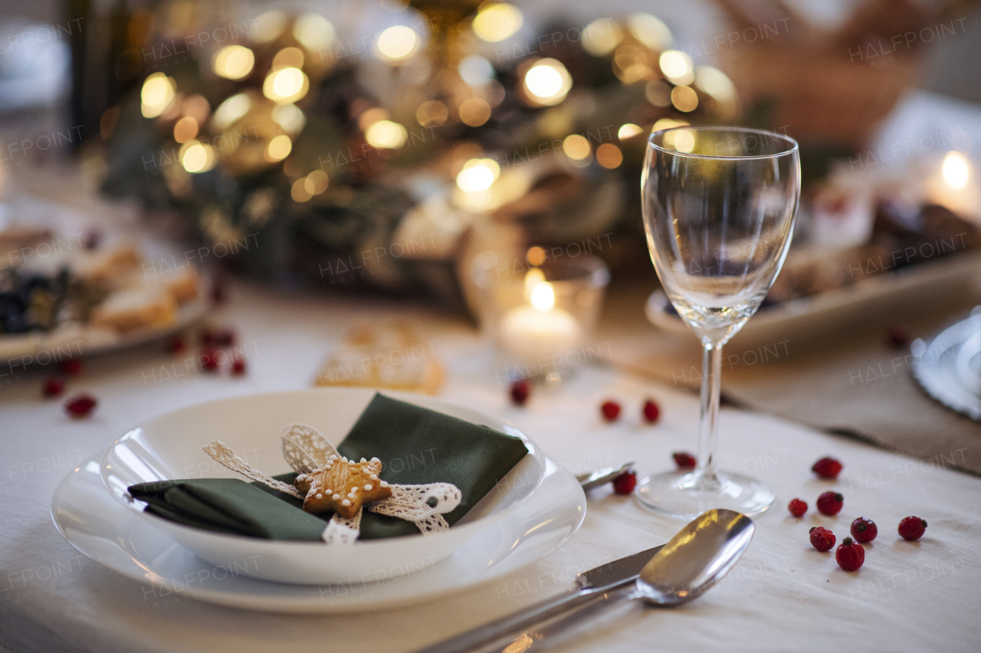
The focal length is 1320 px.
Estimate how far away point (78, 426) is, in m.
0.789
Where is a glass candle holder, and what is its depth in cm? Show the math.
Position in the image: (539, 314)
Edges: (482, 331), (602, 296)
Size in the image = √((602 - 482)² + (331 - 296)²) = 125 px
Physical size ≈ 8.5 cm
Distance = focal length · physical size / size in the image = 1320 · 8.5 / 125 = 89.8 cm
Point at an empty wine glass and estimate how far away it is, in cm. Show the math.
Position in the image: (717, 273)
Edges: (703, 512), (723, 126)
Size in the image = √((723 - 703)² + (512 - 126)²) = 387 px
Physical size ≈ 18.6 cm
Distance = focal length · physical size / size in the image = 1320 · 18.6 / 387 = 63.4 cm
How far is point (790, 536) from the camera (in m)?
0.654
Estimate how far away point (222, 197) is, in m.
1.030
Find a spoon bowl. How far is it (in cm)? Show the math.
Position in the image: (696, 558)
Edges: (643, 598), (748, 517)
Size in the image = √((748 - 643)² + (598 - 517)²) = 133 px
Physical size ≈ 6.1 cm
Distance = focal length · physical size / size in the image = 1320 · 6.1 / 133 = 60.5 cm
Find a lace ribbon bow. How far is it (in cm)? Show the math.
Position in the image: (317, 457)
Edges: (205, 445), (448, 524)
Size in the image = √((448 - 205)² + (524 - 445)²) = 256 px
Physical size ≈ 11.6 cm
Distance = focal length · physical size / size in the image = 1320 · 11.6 / 256 = 59.8 cm
